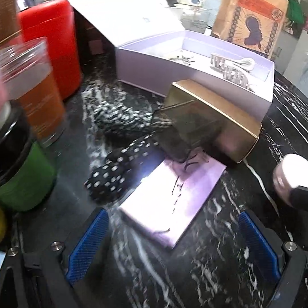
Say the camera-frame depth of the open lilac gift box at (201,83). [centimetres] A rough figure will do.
19 centimetres
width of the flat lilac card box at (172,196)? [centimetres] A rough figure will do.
5 centimetres
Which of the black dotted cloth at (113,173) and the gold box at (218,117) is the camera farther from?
the gold box
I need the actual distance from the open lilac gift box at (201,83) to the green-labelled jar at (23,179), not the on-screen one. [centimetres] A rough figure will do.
21 centimetres
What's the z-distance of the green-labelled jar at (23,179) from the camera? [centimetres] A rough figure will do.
10 centimetres
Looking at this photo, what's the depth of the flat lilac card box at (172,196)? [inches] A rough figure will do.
5 inches
